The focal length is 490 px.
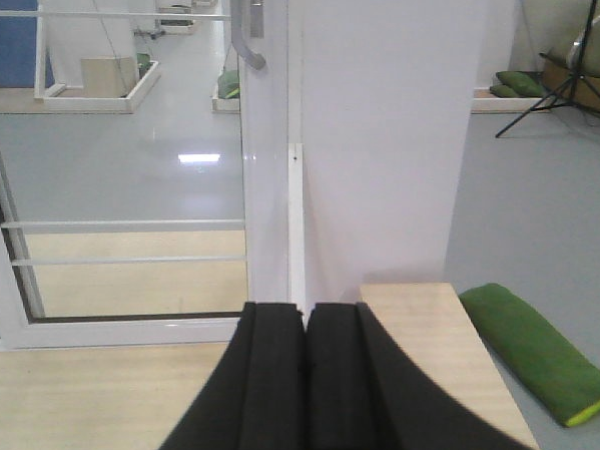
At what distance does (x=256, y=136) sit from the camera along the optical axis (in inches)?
45.63

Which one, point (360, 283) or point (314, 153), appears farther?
point (360, 283)

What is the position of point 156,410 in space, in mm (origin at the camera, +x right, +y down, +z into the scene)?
(-335, 434, 1192)

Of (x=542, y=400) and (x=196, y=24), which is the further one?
(x=542, y=400)

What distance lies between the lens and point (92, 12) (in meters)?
1.012

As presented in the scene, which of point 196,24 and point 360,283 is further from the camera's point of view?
point 360,283

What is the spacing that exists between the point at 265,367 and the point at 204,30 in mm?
1083

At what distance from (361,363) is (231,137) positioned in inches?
44.28

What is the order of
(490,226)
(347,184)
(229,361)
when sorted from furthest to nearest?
(490,226) → (347,184) → (229,361)

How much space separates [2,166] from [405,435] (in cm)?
131.7

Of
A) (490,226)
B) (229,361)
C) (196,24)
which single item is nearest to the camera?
(229,361)

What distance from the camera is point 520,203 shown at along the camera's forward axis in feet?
7.351

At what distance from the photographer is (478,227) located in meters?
2.059

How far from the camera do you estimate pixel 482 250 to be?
6.211ft

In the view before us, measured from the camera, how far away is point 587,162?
268.8 centimetres

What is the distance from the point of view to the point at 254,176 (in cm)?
120.8

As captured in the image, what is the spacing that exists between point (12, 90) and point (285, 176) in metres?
0.634

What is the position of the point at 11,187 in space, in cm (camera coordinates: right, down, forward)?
(-68.8, -8.9, 120.1)

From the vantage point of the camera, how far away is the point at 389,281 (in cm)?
136.7

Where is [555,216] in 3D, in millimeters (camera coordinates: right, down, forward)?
(1092, -35, 2125)

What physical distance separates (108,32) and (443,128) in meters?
0.770

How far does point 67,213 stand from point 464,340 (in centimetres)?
98.7

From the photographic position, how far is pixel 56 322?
137.8 cm
